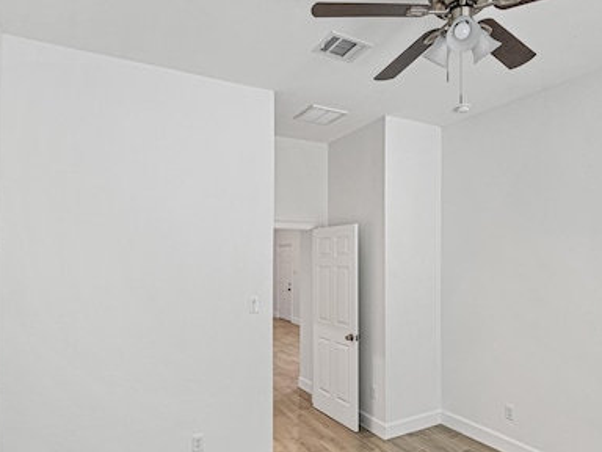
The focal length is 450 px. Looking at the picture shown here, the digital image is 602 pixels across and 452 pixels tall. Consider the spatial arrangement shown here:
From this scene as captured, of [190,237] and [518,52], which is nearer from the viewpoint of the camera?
[518,52]

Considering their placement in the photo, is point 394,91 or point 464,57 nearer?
point 464,57

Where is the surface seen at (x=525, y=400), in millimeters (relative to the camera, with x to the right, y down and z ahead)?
(1806, 1400, 3313)

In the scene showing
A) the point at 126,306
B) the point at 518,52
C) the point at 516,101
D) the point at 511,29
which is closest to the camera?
the point at 518,52

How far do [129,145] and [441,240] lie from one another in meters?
2.84

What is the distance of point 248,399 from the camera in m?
3.33

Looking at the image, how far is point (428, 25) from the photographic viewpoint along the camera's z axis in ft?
8.23

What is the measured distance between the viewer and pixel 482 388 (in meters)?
3.73

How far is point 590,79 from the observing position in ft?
9.85

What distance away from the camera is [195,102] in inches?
131

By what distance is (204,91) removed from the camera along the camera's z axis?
3.37 m

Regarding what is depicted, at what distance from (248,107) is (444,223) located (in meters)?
2.14

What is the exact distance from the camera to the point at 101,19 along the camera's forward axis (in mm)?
2657

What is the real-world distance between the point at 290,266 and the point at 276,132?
7.20 metres

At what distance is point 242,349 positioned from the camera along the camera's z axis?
131 inches

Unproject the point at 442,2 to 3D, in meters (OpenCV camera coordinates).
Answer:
(0.59, -0.91, 1.85)

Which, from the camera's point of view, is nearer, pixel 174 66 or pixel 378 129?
pixel 174 66

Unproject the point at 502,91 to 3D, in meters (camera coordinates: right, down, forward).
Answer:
(1.59, -1.04, 3.43)

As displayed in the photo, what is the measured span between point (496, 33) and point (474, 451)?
10.6 ft

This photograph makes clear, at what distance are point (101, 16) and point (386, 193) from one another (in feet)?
8.16

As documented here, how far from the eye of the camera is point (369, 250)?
4.28 meters

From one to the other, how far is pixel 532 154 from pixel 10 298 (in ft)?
12.1

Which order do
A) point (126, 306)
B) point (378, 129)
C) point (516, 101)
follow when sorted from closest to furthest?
point (126, 306) < point (516, 101) < point (378, 129)
